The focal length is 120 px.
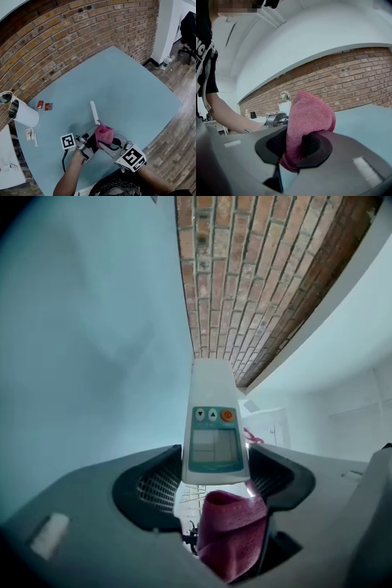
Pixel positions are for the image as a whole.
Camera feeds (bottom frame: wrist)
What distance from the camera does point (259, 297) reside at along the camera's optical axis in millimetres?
385

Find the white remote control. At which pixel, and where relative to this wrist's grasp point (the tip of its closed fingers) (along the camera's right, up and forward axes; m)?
(213, 425), offset (-0.013, 0.022, -0.016)

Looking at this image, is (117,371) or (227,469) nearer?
(227,469)

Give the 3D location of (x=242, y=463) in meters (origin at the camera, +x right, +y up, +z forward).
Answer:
(0.033, -0.055, 0.075)

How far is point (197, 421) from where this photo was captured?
3.77 inches

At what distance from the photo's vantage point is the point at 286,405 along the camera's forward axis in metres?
1.451

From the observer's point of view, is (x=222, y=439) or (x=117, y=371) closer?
(x=222, y=439)

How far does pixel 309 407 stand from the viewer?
139.4 centimetres

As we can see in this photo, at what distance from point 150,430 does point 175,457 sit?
0.572 ft

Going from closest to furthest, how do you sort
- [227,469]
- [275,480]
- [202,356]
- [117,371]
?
[275,480]
[227,469]
[117,371]
[202,356]

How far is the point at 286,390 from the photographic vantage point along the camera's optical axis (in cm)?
130.4

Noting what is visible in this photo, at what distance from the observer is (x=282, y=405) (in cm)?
145.2

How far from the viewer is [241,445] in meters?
0.082

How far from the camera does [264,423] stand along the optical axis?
11.740ft

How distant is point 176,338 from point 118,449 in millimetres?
376

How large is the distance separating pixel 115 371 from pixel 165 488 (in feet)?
0.460

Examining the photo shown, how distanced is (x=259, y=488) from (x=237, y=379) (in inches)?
53.10

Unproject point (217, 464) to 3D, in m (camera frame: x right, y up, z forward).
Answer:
(0.014, -0.054, 0.077)
